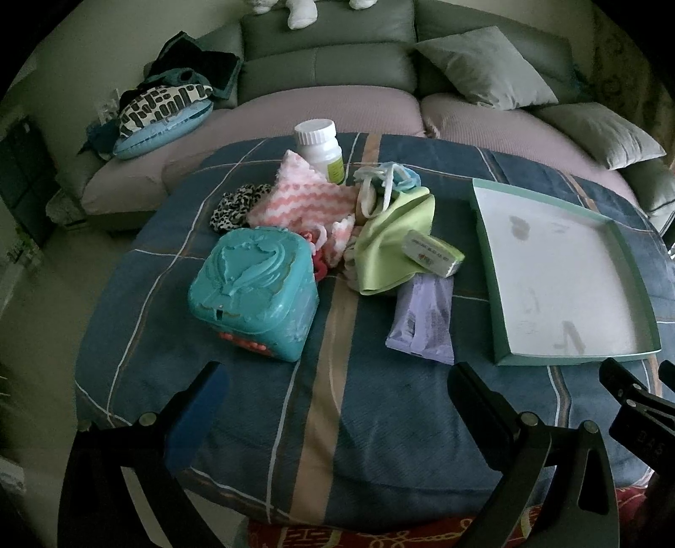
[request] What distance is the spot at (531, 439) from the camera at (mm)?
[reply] Approximately 51 mm.
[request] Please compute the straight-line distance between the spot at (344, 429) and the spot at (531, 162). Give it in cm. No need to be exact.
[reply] That's roughly 56 cm.
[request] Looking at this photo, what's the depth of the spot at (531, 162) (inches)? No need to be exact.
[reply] Its depth is about 14 in.
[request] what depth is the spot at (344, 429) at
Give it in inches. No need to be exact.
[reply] I'd estimate 7 in.
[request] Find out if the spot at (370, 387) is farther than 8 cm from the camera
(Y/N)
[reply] Y.
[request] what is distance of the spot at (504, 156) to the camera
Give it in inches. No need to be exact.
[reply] The depth is 15 in.
